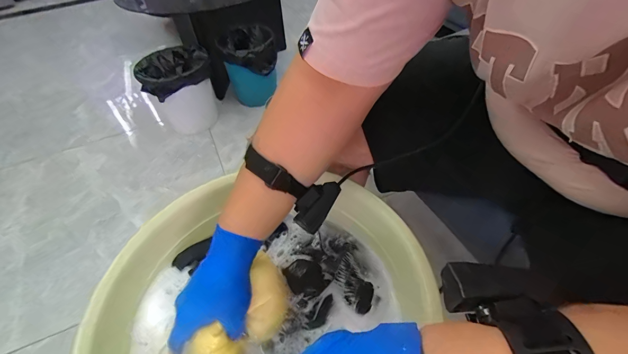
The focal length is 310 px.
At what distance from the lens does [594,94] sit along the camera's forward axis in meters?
0.237

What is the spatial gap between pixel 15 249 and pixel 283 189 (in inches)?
49.07

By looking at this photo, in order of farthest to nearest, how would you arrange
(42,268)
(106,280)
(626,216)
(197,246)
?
(42,268) > (197,246) > (106,280) > (626,216)

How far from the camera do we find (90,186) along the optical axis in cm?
132.2

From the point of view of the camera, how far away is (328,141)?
37.6 cm

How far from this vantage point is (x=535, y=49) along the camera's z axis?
8.81 inches

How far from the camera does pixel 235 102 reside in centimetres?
160.9

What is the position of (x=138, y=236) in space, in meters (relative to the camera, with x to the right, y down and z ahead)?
(-0.250, 0.085, 0.440)

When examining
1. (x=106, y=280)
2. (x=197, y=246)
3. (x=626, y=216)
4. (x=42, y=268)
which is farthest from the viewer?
(x=42, y=268)

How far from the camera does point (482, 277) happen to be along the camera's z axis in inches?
8.72

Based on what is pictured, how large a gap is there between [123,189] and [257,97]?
2.359 ft

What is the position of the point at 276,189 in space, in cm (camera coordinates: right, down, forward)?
(-4.3, 1.5, 35.7)

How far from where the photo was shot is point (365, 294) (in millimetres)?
431

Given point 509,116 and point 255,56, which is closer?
point 509,116

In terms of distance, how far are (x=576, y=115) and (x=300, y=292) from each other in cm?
36.3

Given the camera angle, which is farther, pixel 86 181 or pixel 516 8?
pixel 86 181

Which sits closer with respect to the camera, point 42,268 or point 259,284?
point 259,284

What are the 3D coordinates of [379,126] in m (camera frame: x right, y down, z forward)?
(0.103, -0.078, 0.485)

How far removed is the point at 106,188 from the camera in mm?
1275

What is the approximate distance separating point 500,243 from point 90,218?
1.315 metres

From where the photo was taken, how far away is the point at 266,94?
5.086 ft

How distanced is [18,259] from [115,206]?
12.69 inches

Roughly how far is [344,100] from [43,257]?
122.5 cm
